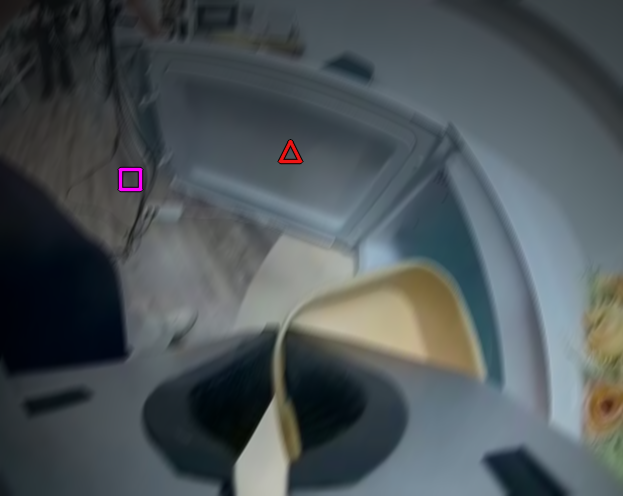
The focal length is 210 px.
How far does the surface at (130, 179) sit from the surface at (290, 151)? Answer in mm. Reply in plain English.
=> My estimate is 1422 mm.
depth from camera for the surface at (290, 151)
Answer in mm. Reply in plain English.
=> The surface at (290, 151) sits about 245 mm away.
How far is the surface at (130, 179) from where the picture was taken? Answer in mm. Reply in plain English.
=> It's about 1041 mm away.
